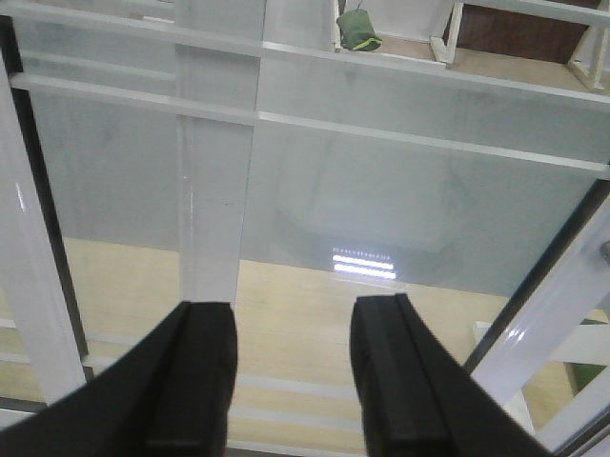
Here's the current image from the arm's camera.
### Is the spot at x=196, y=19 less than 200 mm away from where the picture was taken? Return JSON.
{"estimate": false}

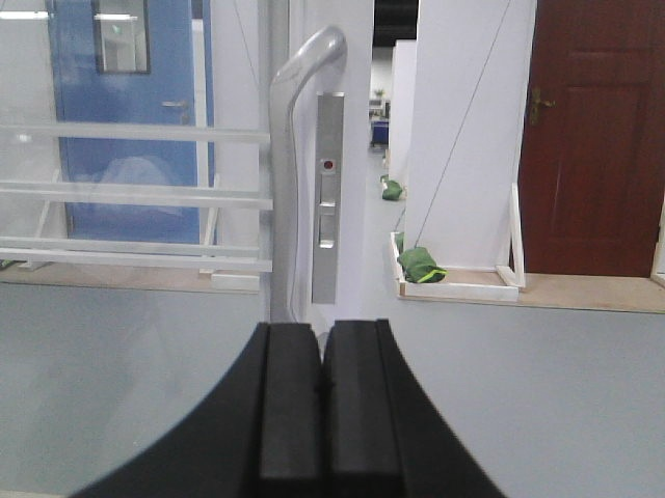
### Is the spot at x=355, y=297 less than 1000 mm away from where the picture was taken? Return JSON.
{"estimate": true}

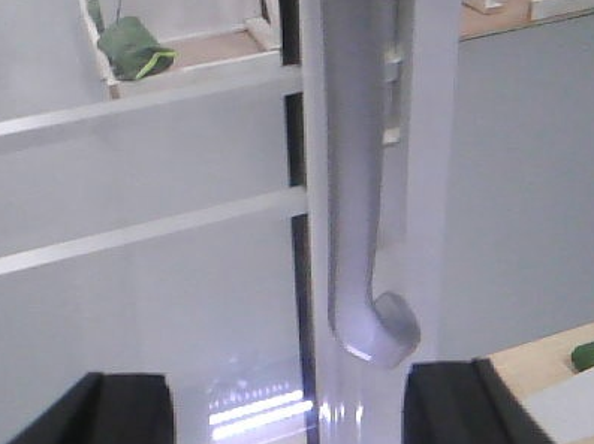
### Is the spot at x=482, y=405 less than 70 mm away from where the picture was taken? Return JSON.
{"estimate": false}

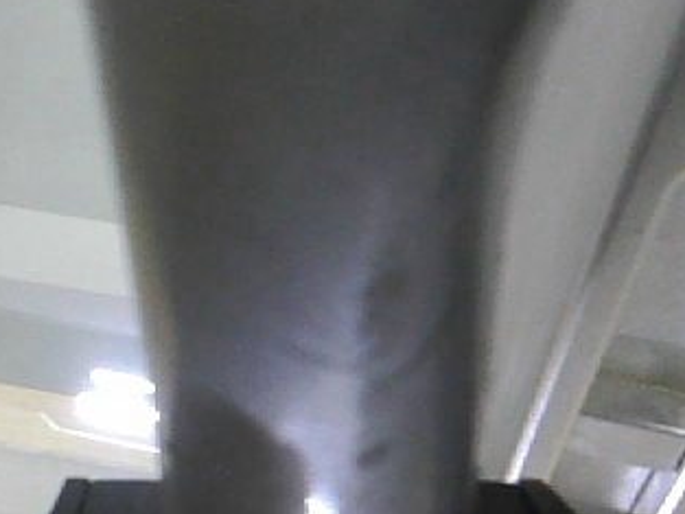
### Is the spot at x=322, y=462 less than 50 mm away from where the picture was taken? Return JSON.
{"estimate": false}

